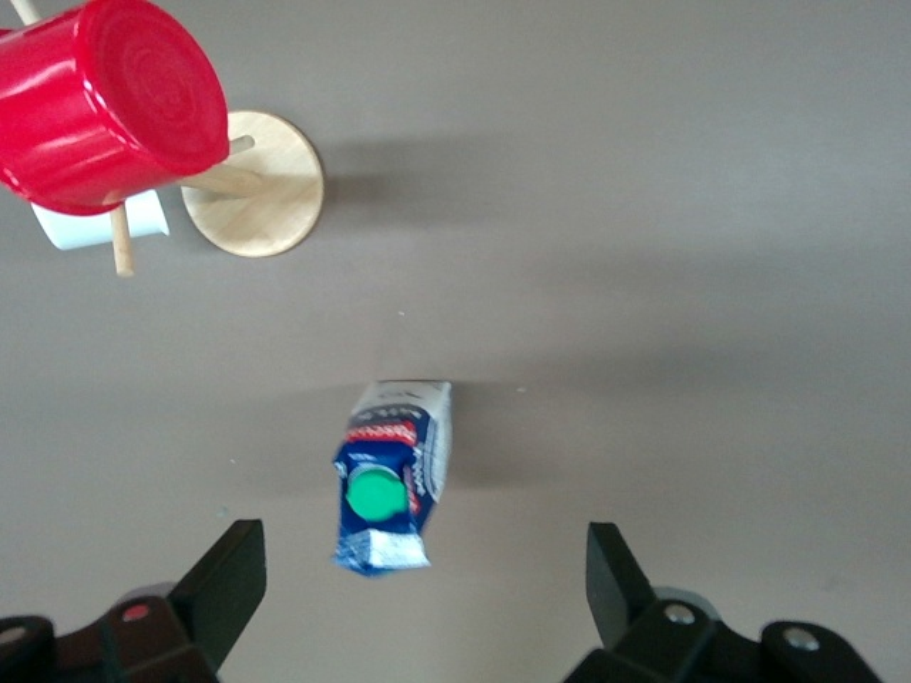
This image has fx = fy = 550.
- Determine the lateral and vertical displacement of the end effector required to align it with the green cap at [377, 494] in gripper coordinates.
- Left by 41 mm, down by 44 mm.
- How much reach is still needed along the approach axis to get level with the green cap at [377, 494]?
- 174 mm.
